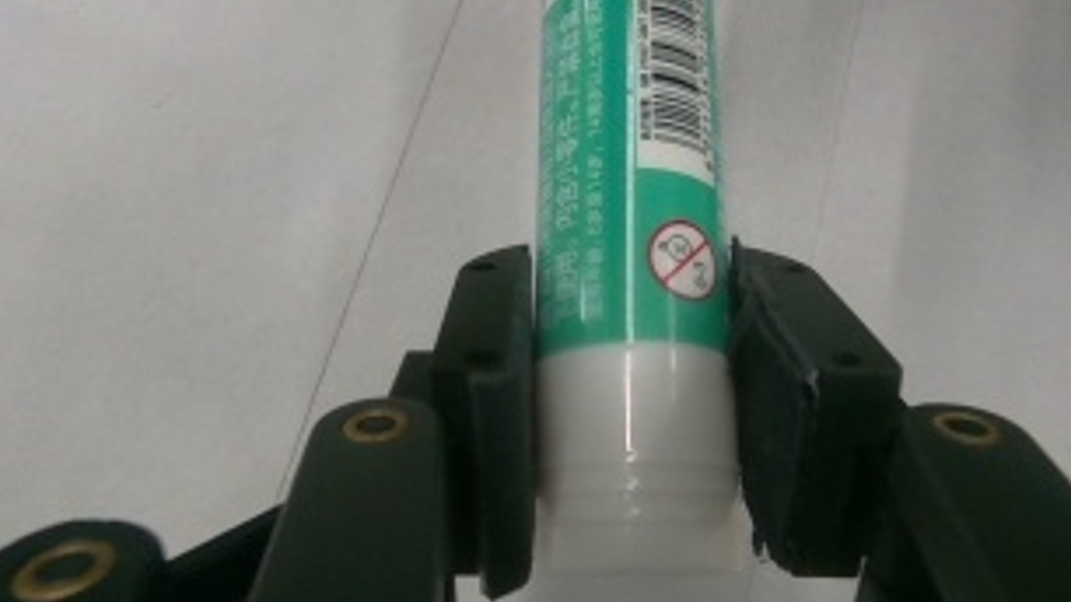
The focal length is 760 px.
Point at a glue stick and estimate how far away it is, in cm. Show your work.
Location: (635, 449)
Edge pixels: (540, 270), (726, 265)
Size in pixels = √((726 − 540)² + (270 − 265)²) = 186 px
Physical size ≈ 2.2 cm
Distance = focal length × physical size ÷ size in pixels = 760 × 2.2 ÷ 186 = 9.0 cm
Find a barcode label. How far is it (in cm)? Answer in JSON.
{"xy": [673, 43], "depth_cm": 9.2}
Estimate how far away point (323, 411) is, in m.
0.149
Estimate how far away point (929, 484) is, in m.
0.068
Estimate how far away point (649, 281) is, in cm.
8.5
